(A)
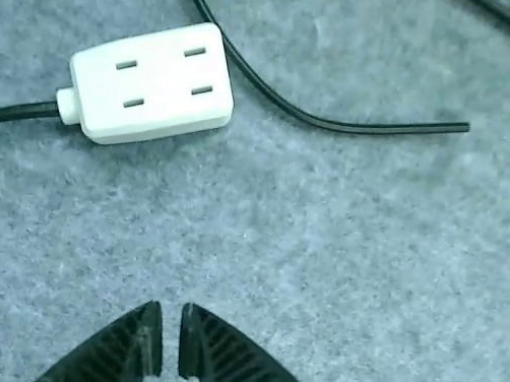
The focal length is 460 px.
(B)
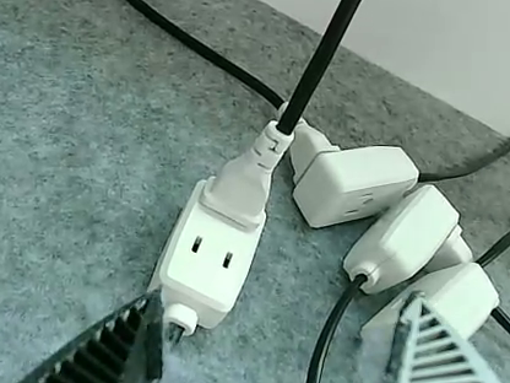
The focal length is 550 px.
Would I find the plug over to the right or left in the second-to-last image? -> left
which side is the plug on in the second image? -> right
